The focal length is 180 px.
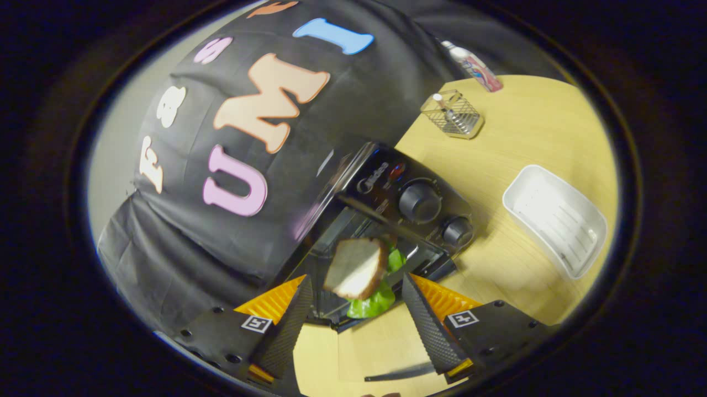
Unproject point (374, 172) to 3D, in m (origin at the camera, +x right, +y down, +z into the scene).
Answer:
(0.012, -0.026, 0.124)

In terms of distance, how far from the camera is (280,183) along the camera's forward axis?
0.65 m

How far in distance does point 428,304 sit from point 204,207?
95.8 cm

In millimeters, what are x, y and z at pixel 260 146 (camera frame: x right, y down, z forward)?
(-351, -247, 554)

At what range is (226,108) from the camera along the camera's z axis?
1.432 feet

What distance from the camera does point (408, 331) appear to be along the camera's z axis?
190 mm

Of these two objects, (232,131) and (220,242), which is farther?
(220,242)

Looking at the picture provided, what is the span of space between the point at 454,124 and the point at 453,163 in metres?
0.09

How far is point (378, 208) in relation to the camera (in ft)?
0.45

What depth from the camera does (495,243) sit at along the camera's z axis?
17.6cm

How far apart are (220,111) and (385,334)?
2.887ft

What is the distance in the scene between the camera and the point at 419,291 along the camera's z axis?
0.10 m

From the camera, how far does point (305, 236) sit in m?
0.15

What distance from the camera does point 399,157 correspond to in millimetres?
122

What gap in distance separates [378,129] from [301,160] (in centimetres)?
30.5

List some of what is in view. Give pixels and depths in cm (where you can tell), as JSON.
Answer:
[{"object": "light wooden worktop", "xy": [530, 127]}, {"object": "empty white tray", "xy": [554, 219]}, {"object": "tube", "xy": [473, 65]}, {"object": "small wire basket", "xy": [453, 114]}, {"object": "black toaster oven", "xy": [411, 207], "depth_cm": 12.9}]

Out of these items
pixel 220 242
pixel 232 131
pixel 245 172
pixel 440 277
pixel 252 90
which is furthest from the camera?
pixel 220 242

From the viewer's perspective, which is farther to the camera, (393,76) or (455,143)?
(393,76)
